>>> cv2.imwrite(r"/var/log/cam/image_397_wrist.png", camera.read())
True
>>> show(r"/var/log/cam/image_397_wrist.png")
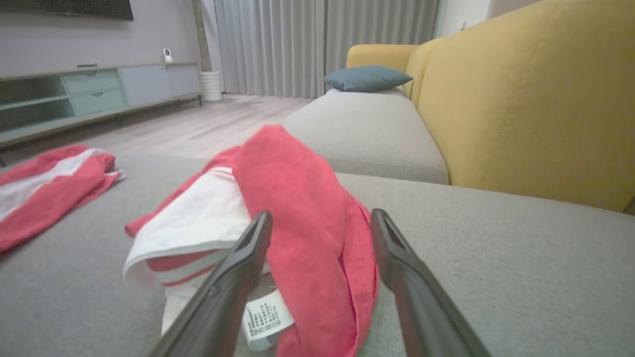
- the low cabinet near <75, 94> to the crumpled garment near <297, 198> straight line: 7.9 ft
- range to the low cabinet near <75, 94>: 5.5 ft
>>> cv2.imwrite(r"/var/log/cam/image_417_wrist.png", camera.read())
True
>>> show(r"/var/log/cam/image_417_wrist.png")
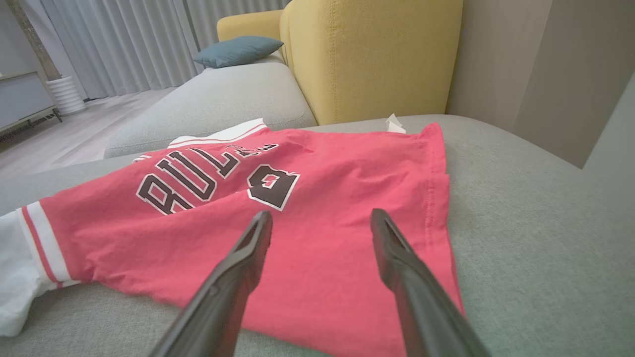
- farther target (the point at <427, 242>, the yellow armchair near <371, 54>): The yellow armchair near <371, 54>
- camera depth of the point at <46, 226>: 0.6 ft
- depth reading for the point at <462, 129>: 1.3 ft
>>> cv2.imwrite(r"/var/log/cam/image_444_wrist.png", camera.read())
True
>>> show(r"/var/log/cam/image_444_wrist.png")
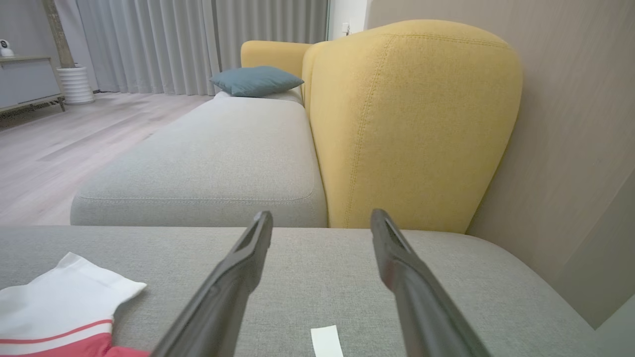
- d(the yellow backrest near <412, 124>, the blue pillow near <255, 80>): 4.3 ft
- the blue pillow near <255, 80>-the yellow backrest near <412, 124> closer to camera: The yellow backrest
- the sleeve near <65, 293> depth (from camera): 0.8 ft
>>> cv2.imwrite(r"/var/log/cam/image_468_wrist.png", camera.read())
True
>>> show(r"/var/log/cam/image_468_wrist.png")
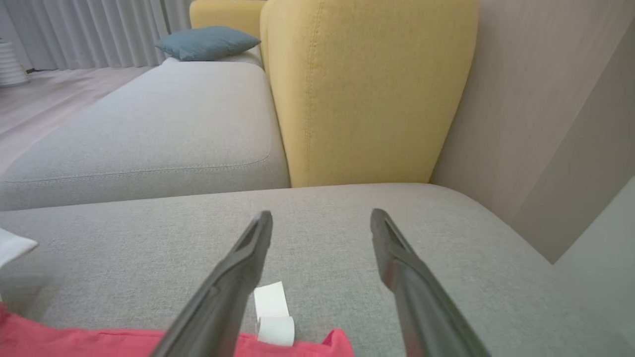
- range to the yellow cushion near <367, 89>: 1.2 ft
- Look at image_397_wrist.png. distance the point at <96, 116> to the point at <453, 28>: 9.8 ft
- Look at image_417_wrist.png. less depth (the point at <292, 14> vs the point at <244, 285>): The point at <244, 285>
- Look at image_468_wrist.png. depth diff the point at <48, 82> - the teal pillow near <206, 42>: 3.2 ft
